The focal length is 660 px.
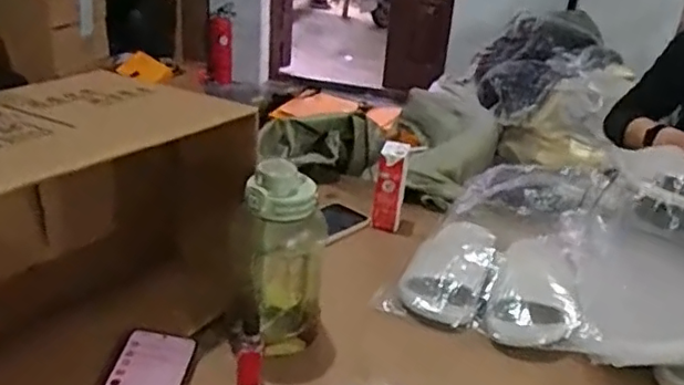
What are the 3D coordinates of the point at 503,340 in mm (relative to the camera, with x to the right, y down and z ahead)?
(198, 182, 810)

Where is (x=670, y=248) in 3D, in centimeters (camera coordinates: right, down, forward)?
(50.6, 8.6, 101.7)

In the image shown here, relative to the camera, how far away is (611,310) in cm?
84.9

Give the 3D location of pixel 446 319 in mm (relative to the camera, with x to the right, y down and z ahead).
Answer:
(132, 160, 833)

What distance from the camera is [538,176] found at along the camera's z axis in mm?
1073

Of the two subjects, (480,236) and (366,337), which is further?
(480,236)

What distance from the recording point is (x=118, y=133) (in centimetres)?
64.6

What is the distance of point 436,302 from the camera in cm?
84.9

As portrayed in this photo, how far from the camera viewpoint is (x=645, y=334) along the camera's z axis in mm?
806

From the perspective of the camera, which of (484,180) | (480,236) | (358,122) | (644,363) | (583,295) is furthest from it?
(358,122)

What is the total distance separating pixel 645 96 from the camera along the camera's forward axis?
1.405 metres

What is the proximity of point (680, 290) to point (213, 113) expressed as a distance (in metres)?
0.706

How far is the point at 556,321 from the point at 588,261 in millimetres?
205

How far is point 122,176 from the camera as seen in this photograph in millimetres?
882

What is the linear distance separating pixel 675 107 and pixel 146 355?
3.845 ft

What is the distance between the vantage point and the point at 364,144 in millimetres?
1307

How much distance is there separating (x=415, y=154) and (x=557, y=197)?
0.907 ft

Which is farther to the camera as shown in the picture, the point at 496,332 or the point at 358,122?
the point at 358,122

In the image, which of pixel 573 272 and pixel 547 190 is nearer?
pixel 573 272

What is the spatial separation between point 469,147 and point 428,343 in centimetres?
54.5

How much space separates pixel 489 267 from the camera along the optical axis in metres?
0.863

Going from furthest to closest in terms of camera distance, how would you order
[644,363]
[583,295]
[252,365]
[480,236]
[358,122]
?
[358,122]
[480,236]
[583,295]
[644,363]
[252,365]

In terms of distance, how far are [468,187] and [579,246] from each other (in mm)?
198
